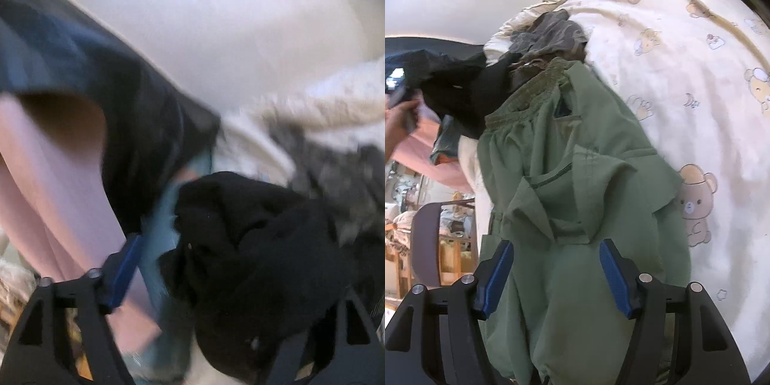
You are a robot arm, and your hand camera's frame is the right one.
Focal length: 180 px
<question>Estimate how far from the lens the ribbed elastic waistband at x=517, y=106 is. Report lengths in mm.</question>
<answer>391 millimetres</answer>
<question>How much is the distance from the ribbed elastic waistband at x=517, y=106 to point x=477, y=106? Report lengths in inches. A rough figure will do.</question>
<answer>6 inches</answer>
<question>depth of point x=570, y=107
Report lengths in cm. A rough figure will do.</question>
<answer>26 centimetres</answer>
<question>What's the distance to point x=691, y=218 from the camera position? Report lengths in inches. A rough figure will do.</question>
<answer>5 inches</answer>
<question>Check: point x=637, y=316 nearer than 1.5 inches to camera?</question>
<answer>no</answer>
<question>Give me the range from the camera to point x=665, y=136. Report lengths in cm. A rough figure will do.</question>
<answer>16 centimetres</answer>
